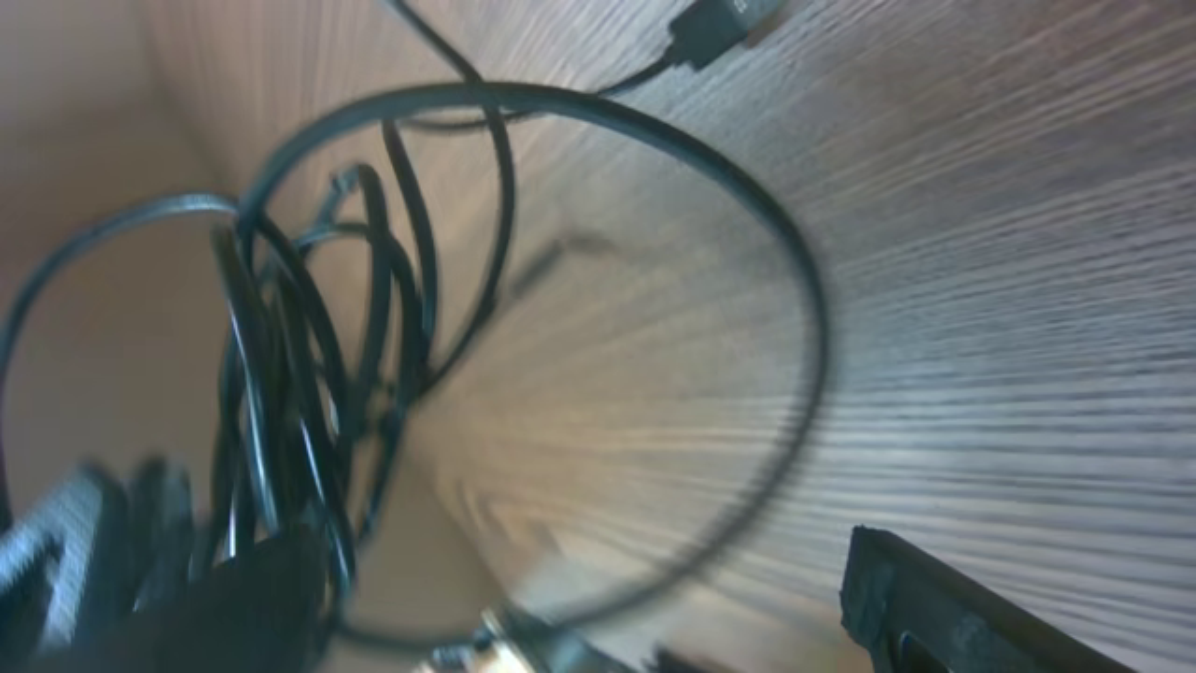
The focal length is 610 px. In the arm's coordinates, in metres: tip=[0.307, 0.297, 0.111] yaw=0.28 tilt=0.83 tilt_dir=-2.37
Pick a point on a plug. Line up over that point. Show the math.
Plug: at (716, 27)
Spot straight below the gripper: (918, 234)
Error right in the picture ≈ -0.069 m
Error up in the picture ≈ 0.034 m
Picture right, in the arm's axes = (cos(yaw), sin(yaw)) = (cos(0.28), sin(0.28)) = (0.961, 0.276)
Picture up, in the arm's axes = (-sin(yaw), cos(yaw)) = (-0.276, 0.961)
Move = error right × picture right + error up × picture up = -0.069 × (0.961, 0.276) + 0.034 × (-0.276, 0.961) = (-0.076, 0.014) m
New position = tip + move = (0.307, 0.297) + (-0.076, 0.014) = (0.231, 0.311) m
Length of the move = √((-0.076)² + 0.014²) = 0.077 m
Lined up already (within 0.02 m)? 0.077 ≥ 0.02, so no
